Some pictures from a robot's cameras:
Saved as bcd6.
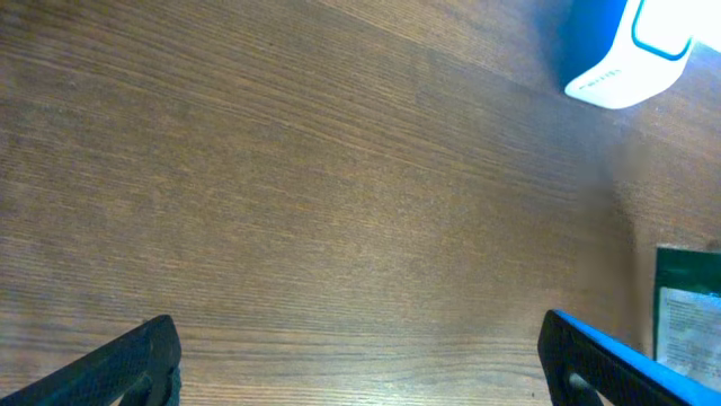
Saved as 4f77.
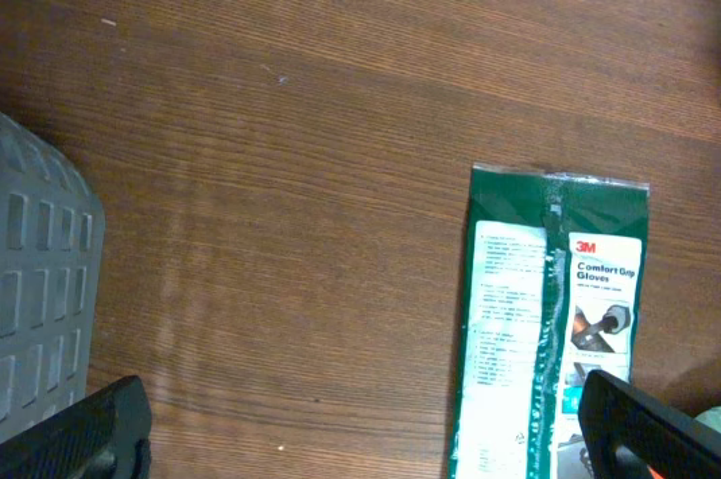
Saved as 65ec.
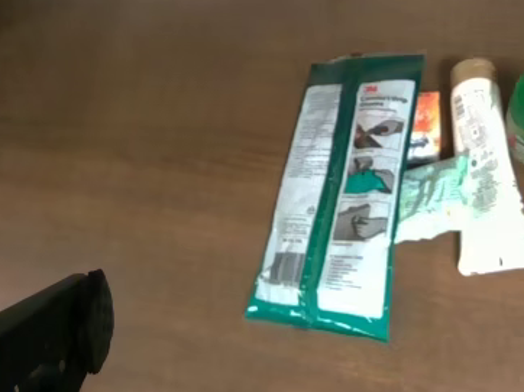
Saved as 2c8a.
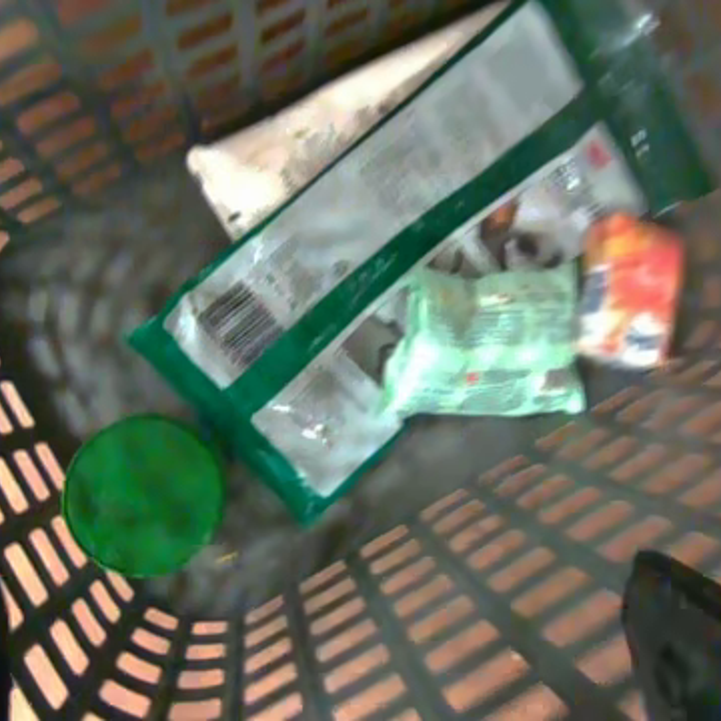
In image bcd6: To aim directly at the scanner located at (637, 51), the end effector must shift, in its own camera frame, up.
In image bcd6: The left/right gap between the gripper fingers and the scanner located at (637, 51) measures twenty-four centimetres right.
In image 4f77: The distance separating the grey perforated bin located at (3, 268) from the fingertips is nineteen centimetres.
